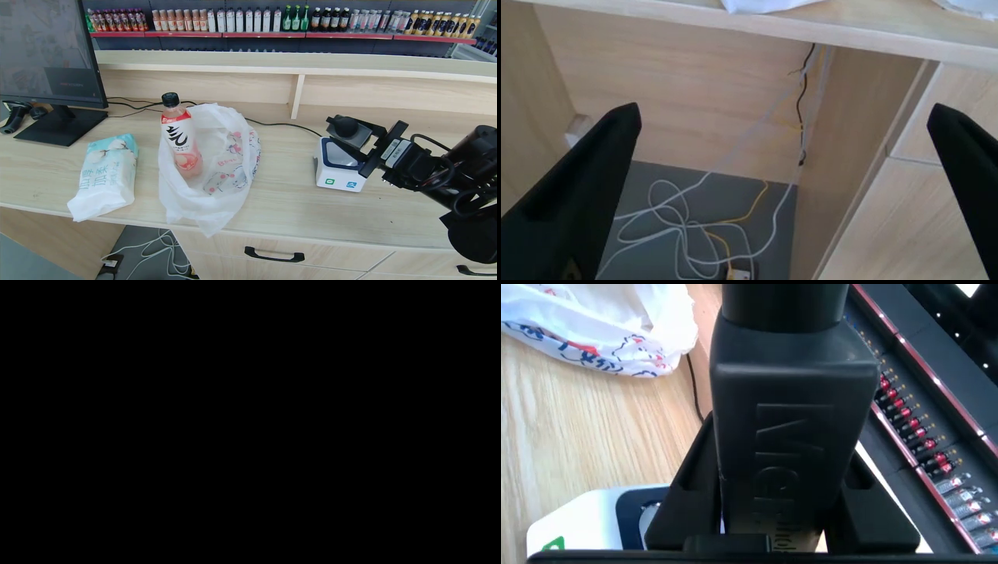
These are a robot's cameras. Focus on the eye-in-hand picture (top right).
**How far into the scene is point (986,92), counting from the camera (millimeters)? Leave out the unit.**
328

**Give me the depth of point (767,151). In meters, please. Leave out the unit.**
1.111

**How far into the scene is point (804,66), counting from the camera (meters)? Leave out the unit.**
0.850

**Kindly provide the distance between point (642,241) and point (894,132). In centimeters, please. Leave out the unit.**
89.9

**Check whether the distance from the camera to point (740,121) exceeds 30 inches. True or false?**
true

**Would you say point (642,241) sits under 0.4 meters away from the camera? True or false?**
false

